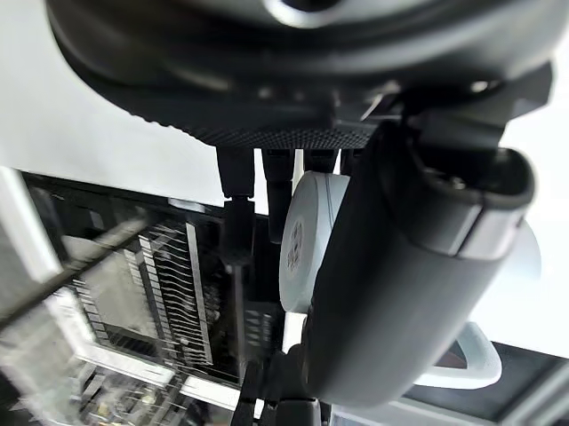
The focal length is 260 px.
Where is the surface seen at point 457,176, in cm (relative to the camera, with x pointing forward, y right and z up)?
(4.6, 2.8, 0.9)

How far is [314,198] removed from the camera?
9.9 centimetres

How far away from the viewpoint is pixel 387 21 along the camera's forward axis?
3.7 centimetres

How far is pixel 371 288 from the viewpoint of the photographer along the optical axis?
0.052m

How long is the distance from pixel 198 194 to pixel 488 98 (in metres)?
0.446

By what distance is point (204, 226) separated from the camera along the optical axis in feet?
1.589

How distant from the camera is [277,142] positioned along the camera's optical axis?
0.294 ft

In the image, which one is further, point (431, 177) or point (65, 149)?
point (65, 149)

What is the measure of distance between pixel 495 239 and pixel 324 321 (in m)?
0.040

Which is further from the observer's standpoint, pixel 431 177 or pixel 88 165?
pixel 88 165

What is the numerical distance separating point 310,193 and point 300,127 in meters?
0.041

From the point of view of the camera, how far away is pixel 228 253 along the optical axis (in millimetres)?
147

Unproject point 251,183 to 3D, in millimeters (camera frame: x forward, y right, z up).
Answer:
(141, -24, 23)

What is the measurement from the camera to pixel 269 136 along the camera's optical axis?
0.267ft

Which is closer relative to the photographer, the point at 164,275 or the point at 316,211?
the point at 316,211

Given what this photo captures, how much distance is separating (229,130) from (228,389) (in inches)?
33.87

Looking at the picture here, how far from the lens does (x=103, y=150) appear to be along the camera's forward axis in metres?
0.444

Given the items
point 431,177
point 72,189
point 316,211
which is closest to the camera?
point 431,177

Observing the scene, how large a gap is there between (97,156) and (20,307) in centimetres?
26.6

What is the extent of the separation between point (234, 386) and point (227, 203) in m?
0.764

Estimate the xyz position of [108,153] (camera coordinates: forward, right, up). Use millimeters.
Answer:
(445, -315, 121)

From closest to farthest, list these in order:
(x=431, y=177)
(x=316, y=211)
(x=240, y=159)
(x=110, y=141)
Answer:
(x=431, y=177) < (x=316, y=211) < (x=240, y=159) < (x=110, y=141)

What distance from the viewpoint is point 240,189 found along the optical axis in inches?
5.58
